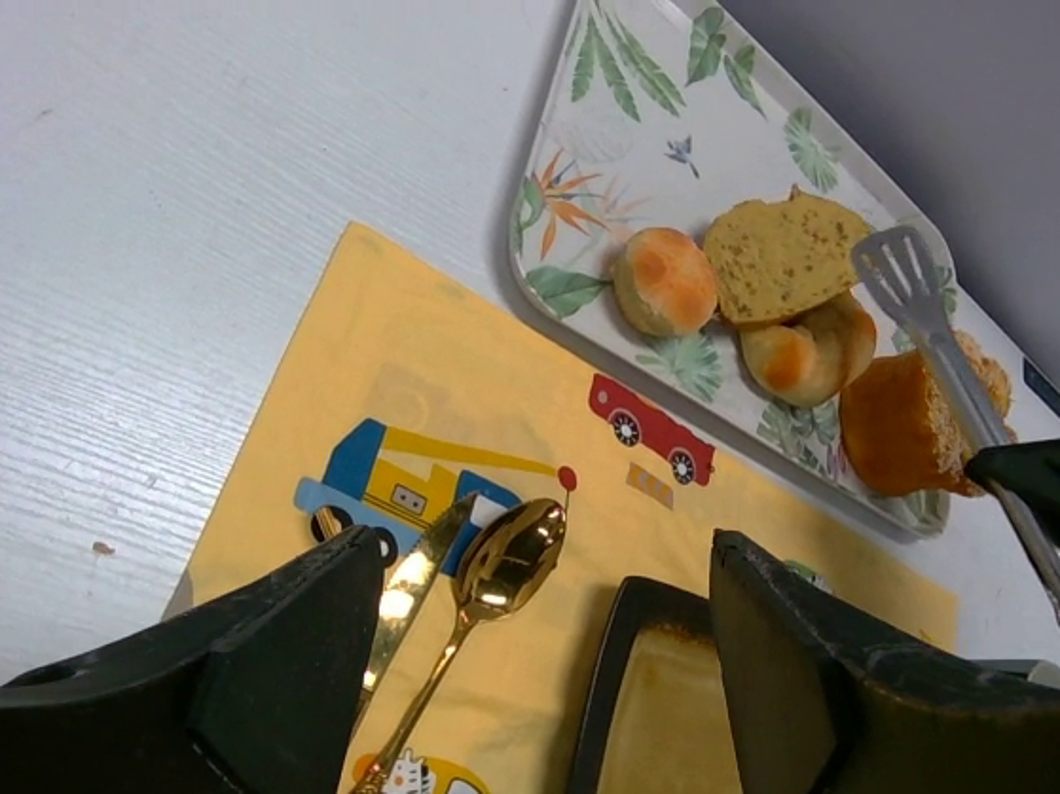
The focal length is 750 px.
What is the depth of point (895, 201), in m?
0.658
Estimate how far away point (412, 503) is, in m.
0.343
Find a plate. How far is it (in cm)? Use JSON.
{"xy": [674, 122], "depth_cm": 49.9}
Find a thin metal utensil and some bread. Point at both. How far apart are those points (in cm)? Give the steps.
Thin metal utensil: at (894, 264), depth ≈ 45.6 cm
Bread: at (662, 270), depth ≈ 41.8 cm
Gap in the image plane ≈ 14.8 cm
Depth gap = 45.6 - 41.8 = 3.8 cm
Straight-line distance = sqrt(gap in the image plane^2 + depth gap^2) = sqrt(14.8^2 + 3.8^2) = 15.3 cm
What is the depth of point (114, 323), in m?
0.284
